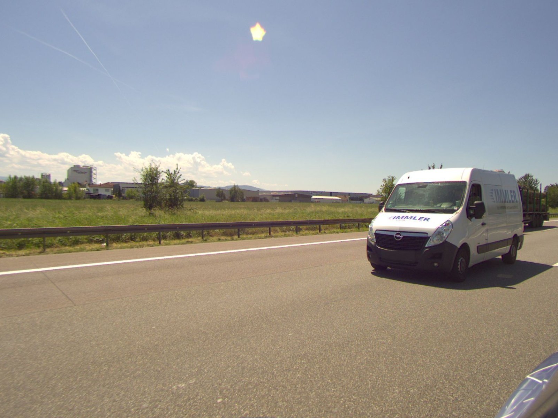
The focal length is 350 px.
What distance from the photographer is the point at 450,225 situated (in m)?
7.21

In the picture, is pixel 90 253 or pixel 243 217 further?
pixel 243 217

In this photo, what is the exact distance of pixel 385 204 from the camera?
9.25 metres

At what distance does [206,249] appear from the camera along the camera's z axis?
11516mm

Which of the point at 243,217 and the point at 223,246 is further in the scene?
the point at 243,217

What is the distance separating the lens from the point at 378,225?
28.0ft

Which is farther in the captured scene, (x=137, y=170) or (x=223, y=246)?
(x=137, y=170)

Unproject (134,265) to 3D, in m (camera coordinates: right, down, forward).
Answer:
(-3.60, 1.35, 8.47)

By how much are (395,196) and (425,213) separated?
1.34 metres

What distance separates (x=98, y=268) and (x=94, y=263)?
116 cm

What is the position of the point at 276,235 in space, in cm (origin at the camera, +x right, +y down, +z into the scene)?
(-15, 125, 1721)

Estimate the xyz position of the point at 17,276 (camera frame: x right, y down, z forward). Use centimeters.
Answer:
(-548, 136, 698)

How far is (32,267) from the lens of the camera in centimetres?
790

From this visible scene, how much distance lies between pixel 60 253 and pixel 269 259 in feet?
21.1

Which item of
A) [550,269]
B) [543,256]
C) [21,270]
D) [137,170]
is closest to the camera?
[21,270]

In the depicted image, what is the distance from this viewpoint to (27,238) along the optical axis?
39.8 ft

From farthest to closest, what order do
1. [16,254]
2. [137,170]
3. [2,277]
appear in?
[137,170] > [16,254] > [2,277]

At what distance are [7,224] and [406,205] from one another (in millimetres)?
13265

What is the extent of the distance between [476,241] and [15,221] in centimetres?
1577

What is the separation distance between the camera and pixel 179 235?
1609 cm

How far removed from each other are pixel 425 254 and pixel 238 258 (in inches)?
189

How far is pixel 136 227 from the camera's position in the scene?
12744mm

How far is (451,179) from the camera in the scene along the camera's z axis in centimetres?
820
